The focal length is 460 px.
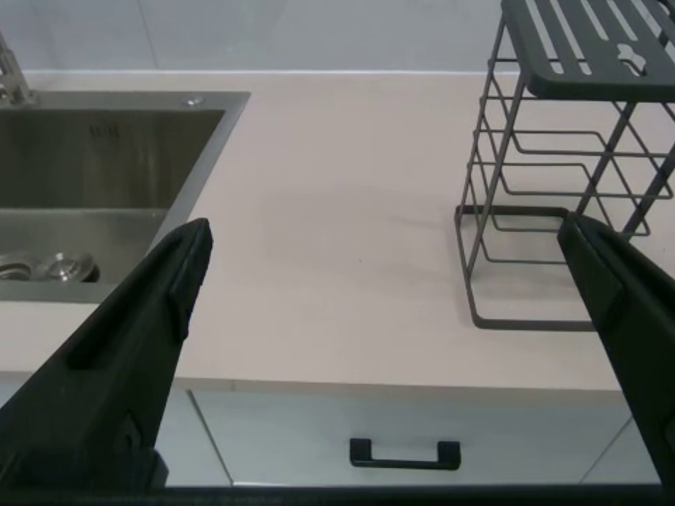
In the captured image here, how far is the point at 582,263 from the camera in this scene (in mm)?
116

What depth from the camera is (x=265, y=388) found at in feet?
1.07

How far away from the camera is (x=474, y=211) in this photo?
454mm

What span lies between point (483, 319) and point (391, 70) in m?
0.53

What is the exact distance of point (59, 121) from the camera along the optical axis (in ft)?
2.25

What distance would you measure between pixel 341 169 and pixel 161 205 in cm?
35.0

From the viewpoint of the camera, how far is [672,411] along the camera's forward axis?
8.2cm

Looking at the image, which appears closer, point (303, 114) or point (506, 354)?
point (506, 354)

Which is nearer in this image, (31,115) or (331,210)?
(331,210)

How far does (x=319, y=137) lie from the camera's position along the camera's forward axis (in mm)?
591

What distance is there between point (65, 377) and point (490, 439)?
0.35 metres

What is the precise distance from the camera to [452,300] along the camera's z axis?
0.38m

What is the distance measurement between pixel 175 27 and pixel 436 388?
0.70 meters

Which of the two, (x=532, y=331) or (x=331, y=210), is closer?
(x=532, y=331)

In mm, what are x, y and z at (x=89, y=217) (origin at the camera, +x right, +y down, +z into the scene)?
(-395, -57, 745)

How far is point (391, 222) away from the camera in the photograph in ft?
1.49

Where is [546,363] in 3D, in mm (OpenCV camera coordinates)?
(151, 80, 327)
